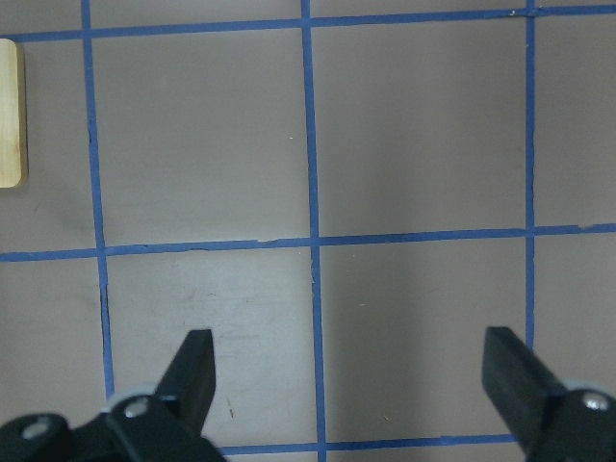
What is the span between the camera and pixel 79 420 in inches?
20.37

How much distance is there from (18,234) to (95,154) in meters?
0.13

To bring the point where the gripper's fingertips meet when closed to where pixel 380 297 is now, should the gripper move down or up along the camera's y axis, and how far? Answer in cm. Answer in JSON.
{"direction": "down", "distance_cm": 3.8}

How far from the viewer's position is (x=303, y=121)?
0.49 meters

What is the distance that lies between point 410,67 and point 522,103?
5.09 inches

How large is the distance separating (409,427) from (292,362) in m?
0.16

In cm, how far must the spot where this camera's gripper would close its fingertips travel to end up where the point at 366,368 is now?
37.8

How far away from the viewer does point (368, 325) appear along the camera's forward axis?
20.11 inches

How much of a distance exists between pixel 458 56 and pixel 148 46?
33.7cm

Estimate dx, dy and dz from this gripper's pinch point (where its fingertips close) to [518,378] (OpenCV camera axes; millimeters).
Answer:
(42, 1, -41)

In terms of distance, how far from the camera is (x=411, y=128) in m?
0.50

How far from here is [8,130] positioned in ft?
1.60

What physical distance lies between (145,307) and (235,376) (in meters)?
0.13

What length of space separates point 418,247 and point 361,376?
0.528ft

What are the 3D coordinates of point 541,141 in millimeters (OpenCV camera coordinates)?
(250, -98, 497)

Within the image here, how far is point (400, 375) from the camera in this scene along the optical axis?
51.5 centimetres

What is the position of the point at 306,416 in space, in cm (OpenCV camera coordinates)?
(-1.0, 21.5, 51.8)

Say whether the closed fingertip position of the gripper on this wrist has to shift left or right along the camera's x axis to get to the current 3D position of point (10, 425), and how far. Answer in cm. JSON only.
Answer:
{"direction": "left", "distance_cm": 7.6}

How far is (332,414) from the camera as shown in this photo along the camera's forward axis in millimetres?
518

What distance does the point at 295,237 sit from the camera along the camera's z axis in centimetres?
50.4

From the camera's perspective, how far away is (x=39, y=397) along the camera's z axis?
51.5 centimetres

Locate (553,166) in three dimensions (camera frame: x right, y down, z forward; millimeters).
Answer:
(264, -71, 499)
